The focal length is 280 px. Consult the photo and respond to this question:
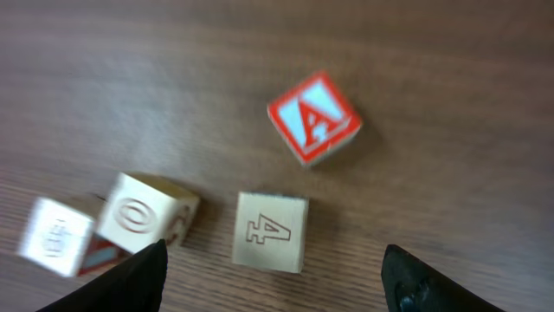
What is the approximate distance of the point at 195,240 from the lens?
15.4 centimetres

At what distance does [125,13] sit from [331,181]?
0.165 m

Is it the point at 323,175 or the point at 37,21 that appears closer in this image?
the point at 323,175

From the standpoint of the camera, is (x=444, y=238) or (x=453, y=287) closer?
(x=453, y=287)

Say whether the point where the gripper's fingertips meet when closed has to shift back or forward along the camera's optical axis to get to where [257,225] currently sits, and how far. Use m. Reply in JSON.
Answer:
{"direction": "forward", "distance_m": 0.027}

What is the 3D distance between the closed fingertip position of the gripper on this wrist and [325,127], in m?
0.058

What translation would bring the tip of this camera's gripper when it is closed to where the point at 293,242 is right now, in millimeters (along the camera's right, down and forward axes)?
(8, 2, 24)

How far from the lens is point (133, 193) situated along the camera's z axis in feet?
0.427

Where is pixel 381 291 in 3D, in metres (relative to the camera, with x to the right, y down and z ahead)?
(0.053, 0.068, 0.139)

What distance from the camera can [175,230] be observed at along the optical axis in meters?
0.140

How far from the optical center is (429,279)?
0.225ft

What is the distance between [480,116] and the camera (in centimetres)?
14.1

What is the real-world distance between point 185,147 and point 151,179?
26mm

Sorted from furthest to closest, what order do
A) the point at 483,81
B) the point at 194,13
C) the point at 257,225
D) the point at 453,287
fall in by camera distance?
the point at 194,13
the point at 483,81
the point at 257,225
the point at 453,287

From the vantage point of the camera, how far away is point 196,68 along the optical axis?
16.6 centimetres

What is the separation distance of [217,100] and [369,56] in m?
0.088

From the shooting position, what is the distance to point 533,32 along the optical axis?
142mm

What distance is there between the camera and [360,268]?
141 mm

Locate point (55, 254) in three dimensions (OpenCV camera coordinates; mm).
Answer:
(-104, 47, 132)

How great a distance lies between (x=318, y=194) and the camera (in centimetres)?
14.8

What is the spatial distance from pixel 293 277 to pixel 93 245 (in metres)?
0.099

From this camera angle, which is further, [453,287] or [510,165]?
[510,165]

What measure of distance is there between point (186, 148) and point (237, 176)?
0.113 feet

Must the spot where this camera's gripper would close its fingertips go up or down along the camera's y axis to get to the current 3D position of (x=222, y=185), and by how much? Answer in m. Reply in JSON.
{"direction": "up", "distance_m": 0.018}

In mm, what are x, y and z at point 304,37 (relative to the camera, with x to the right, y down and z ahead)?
(17, -66, 159)

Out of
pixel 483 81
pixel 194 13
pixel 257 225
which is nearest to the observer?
pixel 257 225

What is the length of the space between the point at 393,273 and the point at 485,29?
0.139 metres
